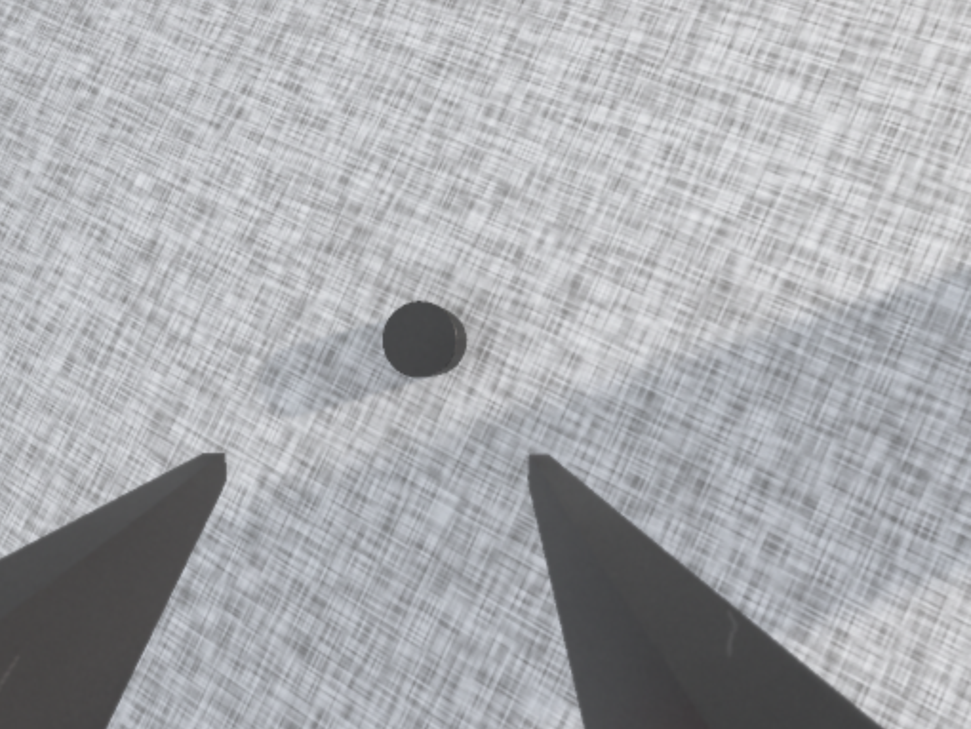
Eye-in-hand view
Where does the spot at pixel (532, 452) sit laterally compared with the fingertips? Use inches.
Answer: right by 2.0
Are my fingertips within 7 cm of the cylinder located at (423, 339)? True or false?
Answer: False.
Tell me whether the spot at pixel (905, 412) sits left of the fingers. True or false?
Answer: False.
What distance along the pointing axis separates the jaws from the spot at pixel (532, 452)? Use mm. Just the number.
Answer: 100
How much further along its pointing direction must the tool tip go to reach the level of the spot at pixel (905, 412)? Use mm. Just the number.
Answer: 81
